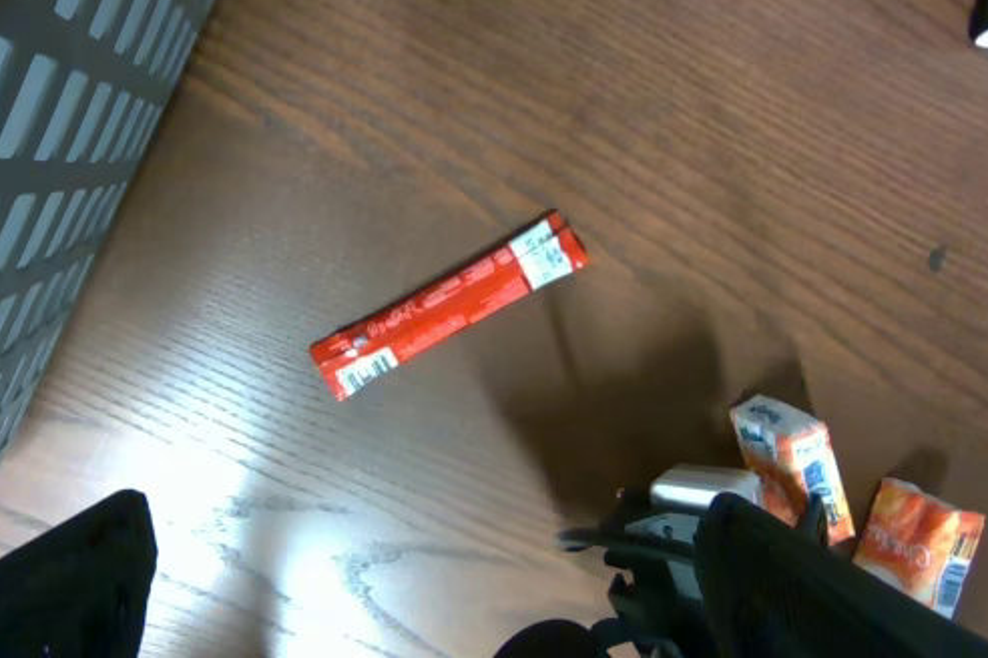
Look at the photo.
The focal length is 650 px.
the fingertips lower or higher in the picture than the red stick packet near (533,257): lower
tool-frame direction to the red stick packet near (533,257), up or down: down
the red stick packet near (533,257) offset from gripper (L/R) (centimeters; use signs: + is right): 6
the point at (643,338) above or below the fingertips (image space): above
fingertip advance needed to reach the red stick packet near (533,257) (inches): 10
